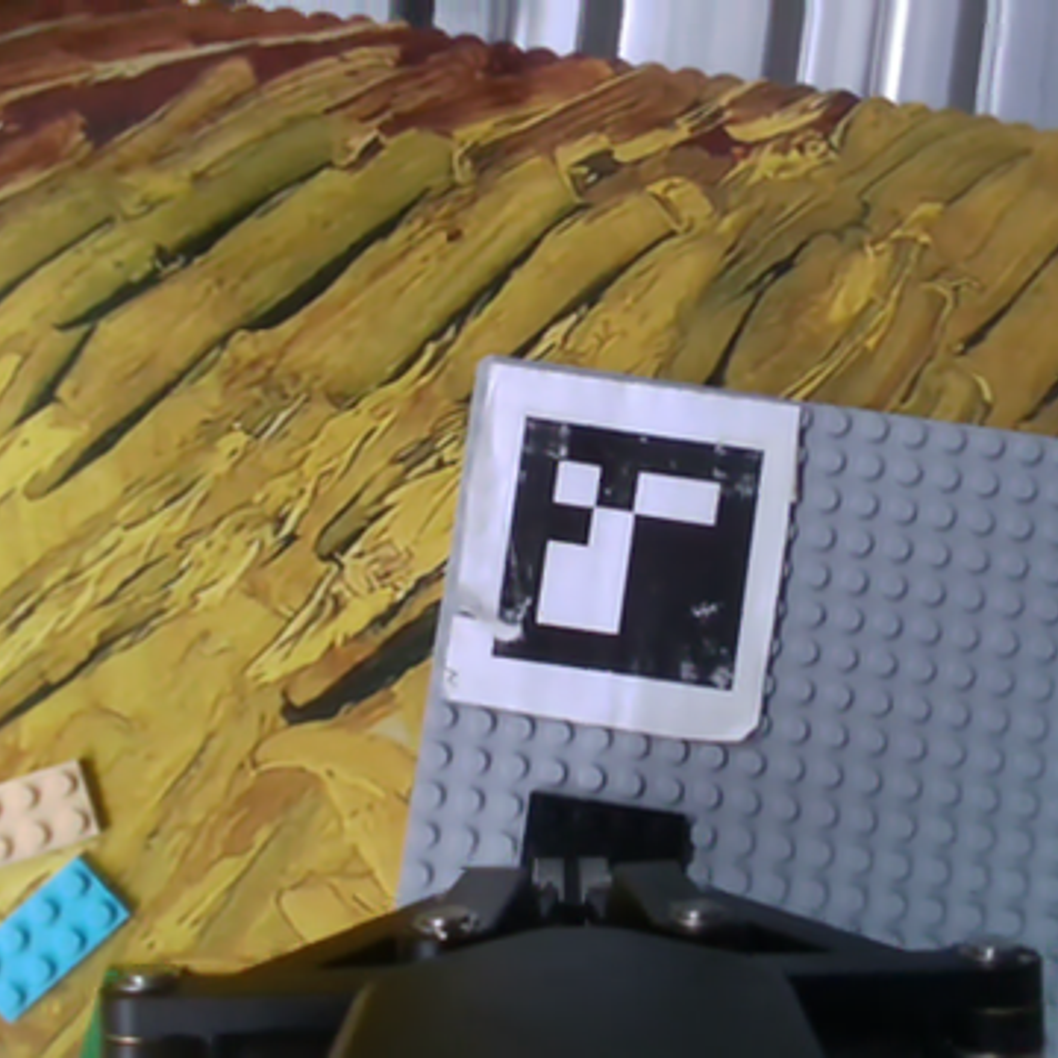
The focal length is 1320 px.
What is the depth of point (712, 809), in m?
0.271
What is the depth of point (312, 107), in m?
0.279
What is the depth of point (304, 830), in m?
0.271
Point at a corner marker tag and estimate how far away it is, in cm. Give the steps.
Location: (630, 474)
Edges: (593, 722), (643, 382)
Size in pixels = √((643 − 593)² + (722 − 382)²) = 344 px
Real size ≈ 7.1 cm
Depth = focal length × real size / size in pixels = 1320 × 7.1 / 344 = 27.2 cm
